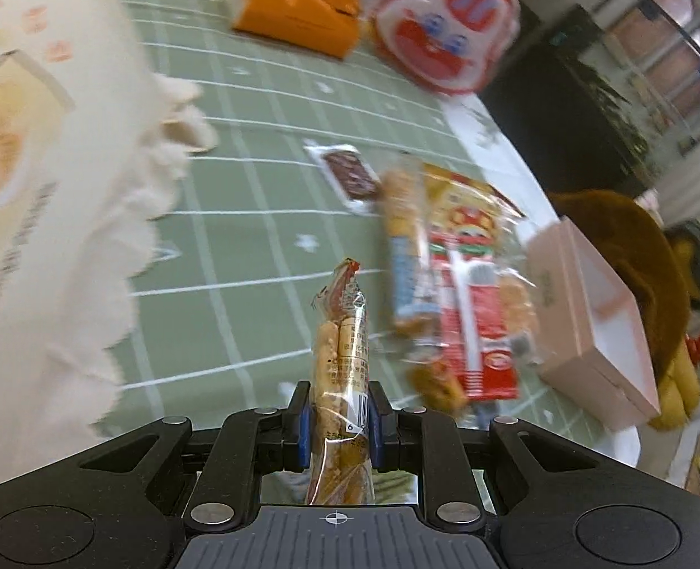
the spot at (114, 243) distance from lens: 20.0 cm
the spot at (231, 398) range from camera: 20.4 cm
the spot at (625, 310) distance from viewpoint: 52.0 cm
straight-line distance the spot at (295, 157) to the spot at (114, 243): 17.2 cm
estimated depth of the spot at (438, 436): 8.9 cm
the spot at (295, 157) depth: 32.7 cm
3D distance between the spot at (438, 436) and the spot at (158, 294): 17.4 cm
